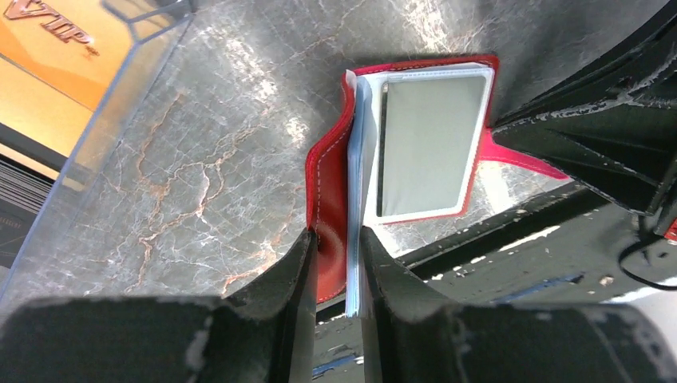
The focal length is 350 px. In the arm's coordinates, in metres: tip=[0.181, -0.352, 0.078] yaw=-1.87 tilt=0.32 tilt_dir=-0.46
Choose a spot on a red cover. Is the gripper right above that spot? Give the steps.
Red cover: pixel (327, 155)
Spot straight below the gripper: (339, 235)
Offset right in the image ≈ -0.004 m
Offset up in the image ≈ 0.036 m
Image right, in the arm's axes = (cos(yaw), sin(yaw)) = (cos(-1.87), sin(-1.87)) = (-0.295, -0.956)
Image up, in the arm's axes = (-sin(yaw), cos(yaw)) = (0.956, -0.295)
Move = offset right × image right + offset up × image up = -0.004 × (-0.295, -0.956) + 0.036 × (0.956, -0.295) = (0.036, -0.007) m
Target = tip + move = (0.181, -0.352) + (0.036, -0.007) = (0.217, -0.359) m
Length of the move = √(0.036² + (-0.007)²) = 0.037 m
Lined up (within 0.02 m)? 0.037 ≥ 0.02, so no
